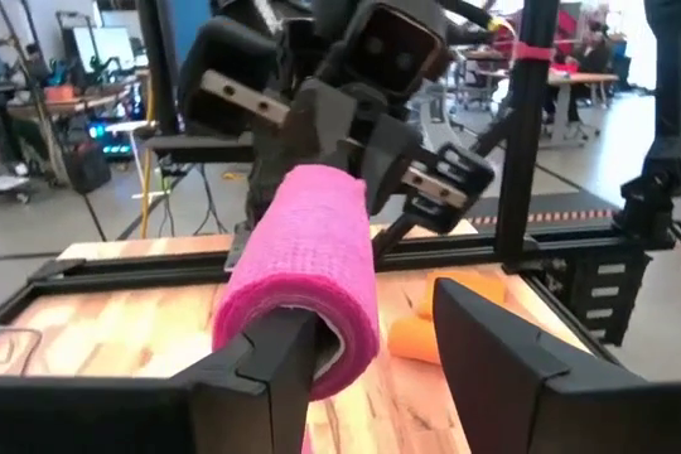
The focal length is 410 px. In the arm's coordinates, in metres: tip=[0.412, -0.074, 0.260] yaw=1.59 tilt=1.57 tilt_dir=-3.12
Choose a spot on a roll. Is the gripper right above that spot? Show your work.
Roll: at (308, 267)
Where the gripper would land: below the picture
Offset right in the picture ≈ -0.017 m
Offset up in the picture ≈ -0.011 m (measured parallel to the ground, though from here the point appears above the landing spot)
Picture right, in the arm's axes = (cos(yaw), sin(yaw)) = (cos(1.59), sin(1.59)) = (-0.019, 1.000)
Picture up, in the arm's axes = (-sin(yaw), cos(yaw)) = (-1.000, -0.019)
Move = offset right × picture right + offset up × picture up = -0.017 × (-0.019, 1.000) + (-0.011) × (-1.000, -0.019) = (0.011, -0.017) m
Target = tip + move = (0.412, -0.074) + (0.011, -0.017) = (0.423, -0.091) m
Distance to move = √(0.011² + (-0.017)²) = 0.02025 m
Lined up (within 0.02 m)? 0.02025 ≥ 0.02, so no
